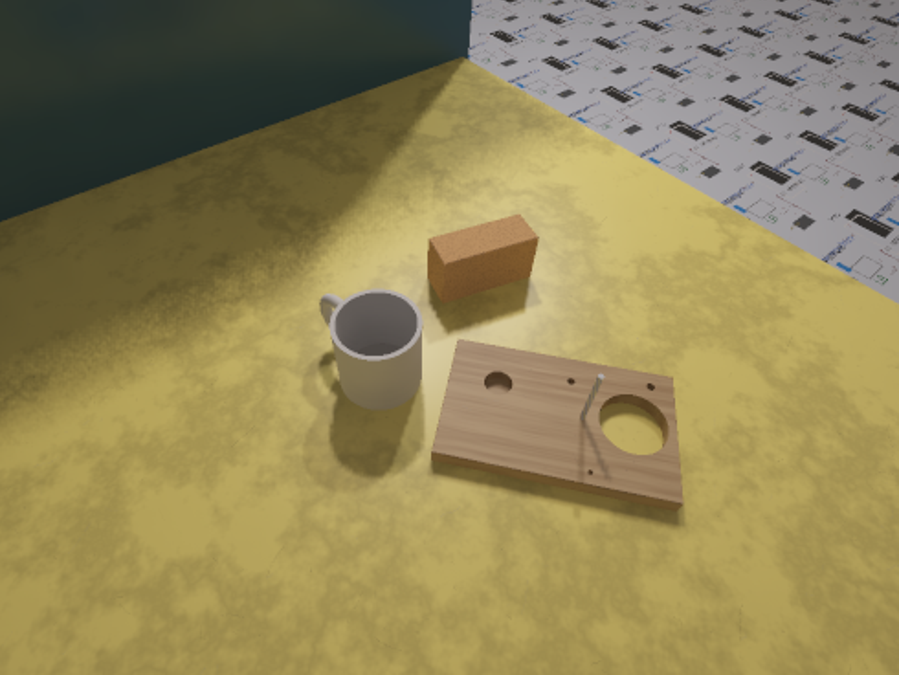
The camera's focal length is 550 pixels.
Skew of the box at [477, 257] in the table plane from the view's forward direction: 62 degrees
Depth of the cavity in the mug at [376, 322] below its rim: 6.6 cm
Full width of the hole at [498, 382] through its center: 2.3 cm
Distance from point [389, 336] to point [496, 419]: 11.9 cm
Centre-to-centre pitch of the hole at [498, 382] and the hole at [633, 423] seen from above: 10.9 cm
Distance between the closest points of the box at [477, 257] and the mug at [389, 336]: 6.2 cm
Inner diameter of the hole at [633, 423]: 5.3 cm
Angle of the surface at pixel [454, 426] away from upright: 90 degrees
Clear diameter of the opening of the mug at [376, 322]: 6.3 cm
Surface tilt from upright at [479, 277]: 0 degrees
